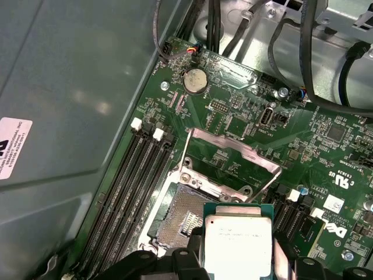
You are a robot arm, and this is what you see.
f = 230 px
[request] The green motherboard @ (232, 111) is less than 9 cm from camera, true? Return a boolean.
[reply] false
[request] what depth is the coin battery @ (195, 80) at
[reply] 19.5 cm
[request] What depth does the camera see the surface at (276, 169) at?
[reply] 14.0 cm
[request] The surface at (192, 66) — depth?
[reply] 20.0 cm
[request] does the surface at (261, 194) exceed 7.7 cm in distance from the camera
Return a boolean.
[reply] true
